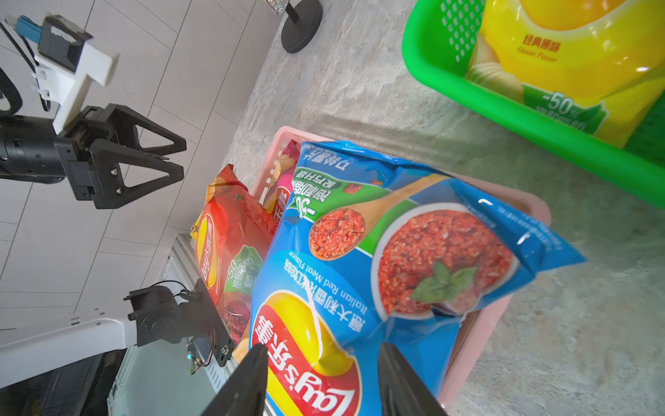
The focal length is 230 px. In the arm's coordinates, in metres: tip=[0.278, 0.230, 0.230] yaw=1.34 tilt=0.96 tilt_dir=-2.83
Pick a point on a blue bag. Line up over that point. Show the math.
Blue bag: pixel (414, 252)
Spot straight below the gripper: (346, 346)
Gap right in the image ≈ 0.031 m
Gap up in the image ≈ 0.040 m
Image right, in the arm's axes = (cos(yaw), sin(yaw)) = (cos(1.34), sin(1.34)) = (0.229, 0.973)
Image up, in the arm's axes = (-sin(yaw), cos(yaw)) = (-0.973, 0.229)
Move = gap right × image right + gap up × image up = 0.031 × (0.229, 0.973) + 0.040 × (-0.973, 0.229) = (-0.032, 0.039) m
Target = tip + move = (0.278, 0.230) + (-0.032, 0.039) = (0.246, 0.269) m
Distance to move = √((-0.032)² + 0.039²) = 0.050 m
Lined up to begin with (within 0.02 m)? 0.050 ≥ 0.02, so no
